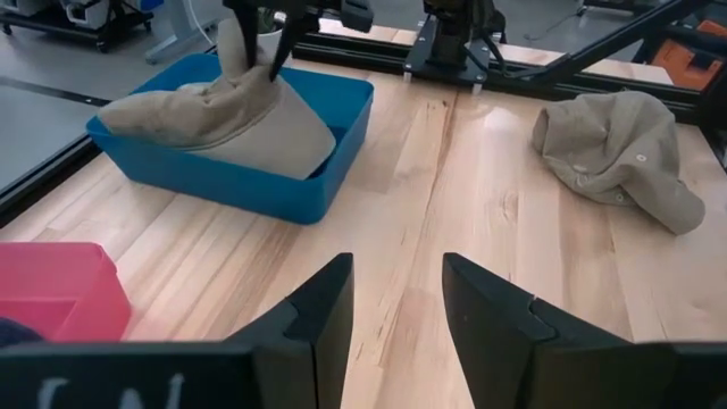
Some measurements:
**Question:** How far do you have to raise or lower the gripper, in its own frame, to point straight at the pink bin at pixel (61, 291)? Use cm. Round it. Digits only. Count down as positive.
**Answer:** +11

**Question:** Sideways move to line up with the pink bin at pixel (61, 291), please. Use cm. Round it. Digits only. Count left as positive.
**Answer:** +26

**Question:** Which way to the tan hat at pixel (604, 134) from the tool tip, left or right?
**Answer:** right

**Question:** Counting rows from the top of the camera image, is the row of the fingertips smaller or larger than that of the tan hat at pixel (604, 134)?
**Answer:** larger

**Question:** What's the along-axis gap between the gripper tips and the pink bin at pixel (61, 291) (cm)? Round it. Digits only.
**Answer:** 15

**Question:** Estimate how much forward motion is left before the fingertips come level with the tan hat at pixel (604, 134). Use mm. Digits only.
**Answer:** 316

